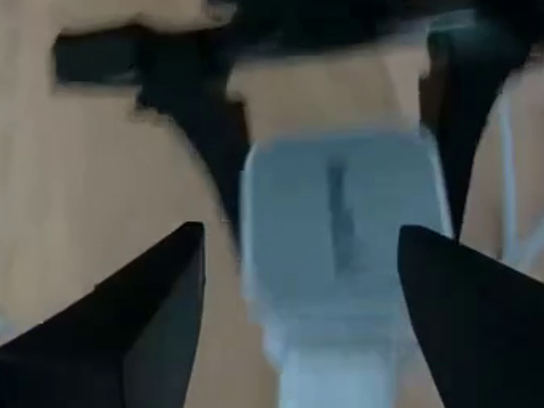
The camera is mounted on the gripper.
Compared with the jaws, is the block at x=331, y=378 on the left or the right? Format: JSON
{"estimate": "right"}
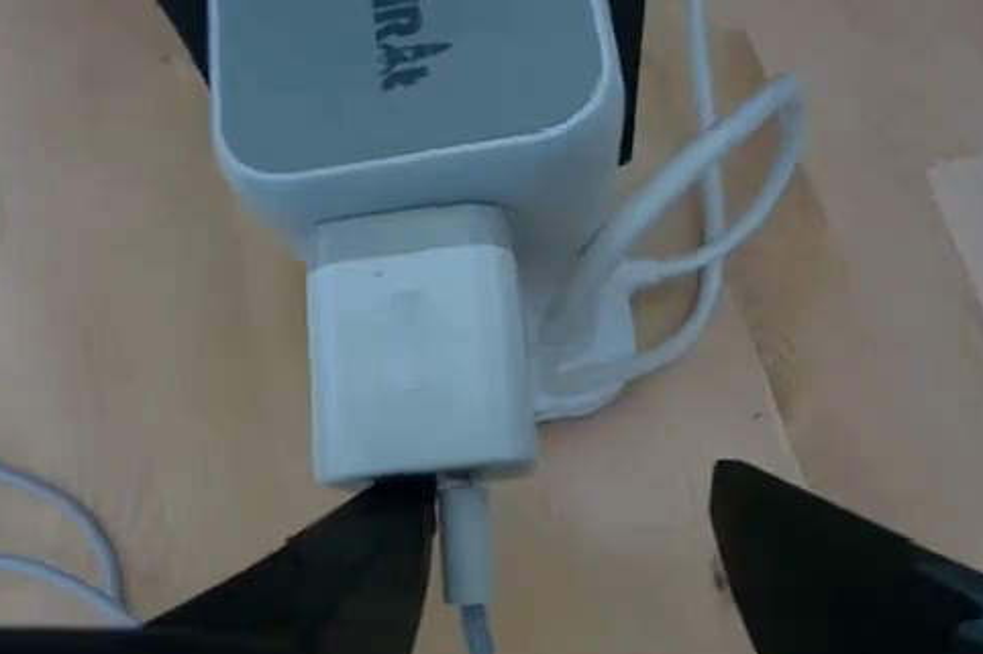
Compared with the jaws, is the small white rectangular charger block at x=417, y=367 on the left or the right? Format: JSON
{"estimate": "left"}
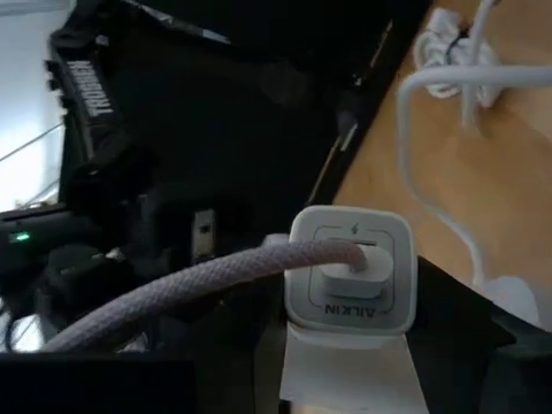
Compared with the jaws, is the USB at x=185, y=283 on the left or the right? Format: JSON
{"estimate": "left"}
